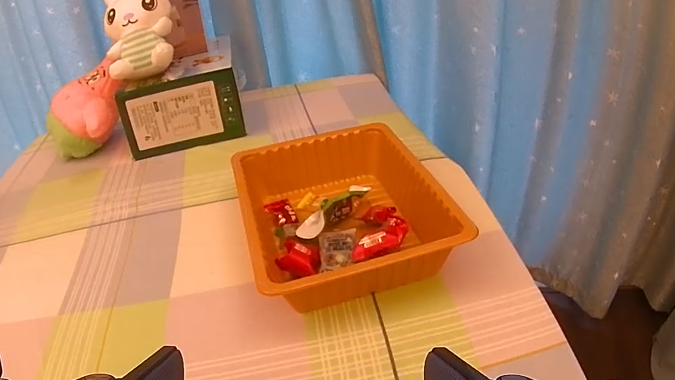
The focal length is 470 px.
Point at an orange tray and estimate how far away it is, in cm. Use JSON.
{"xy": [328, 164], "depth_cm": 62.9}
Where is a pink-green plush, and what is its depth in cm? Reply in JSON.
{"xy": [81, 119], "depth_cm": 76.0}
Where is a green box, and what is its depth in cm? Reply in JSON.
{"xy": [185, 110], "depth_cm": 73.8}
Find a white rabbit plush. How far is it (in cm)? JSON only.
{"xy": [137, 17], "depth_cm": 67.3}
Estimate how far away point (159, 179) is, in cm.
71.4
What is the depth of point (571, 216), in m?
1.186
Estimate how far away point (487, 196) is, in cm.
116.7
